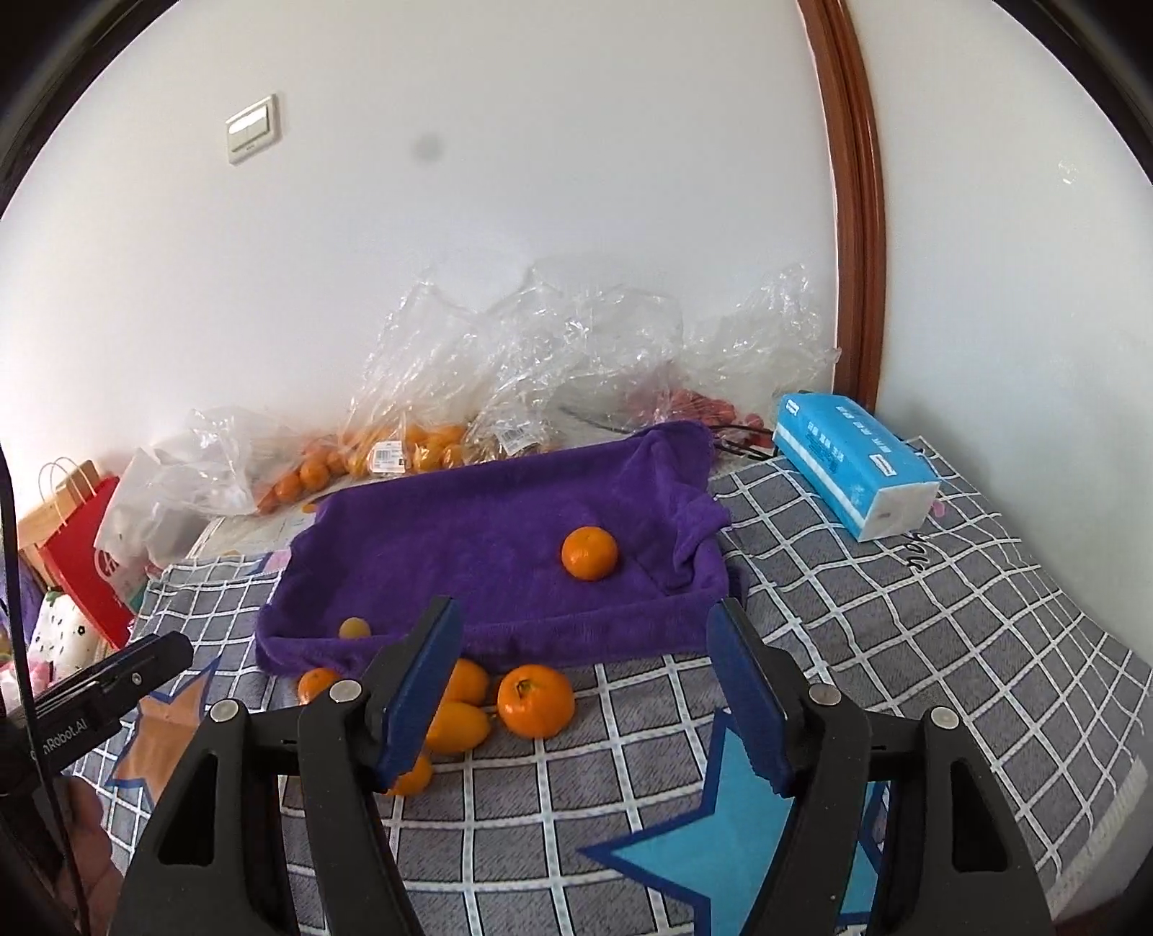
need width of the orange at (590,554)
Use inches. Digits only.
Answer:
1.6
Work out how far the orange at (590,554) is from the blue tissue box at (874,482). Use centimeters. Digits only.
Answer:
21.6
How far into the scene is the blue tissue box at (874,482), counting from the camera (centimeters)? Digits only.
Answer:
27.7
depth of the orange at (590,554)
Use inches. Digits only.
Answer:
12.1
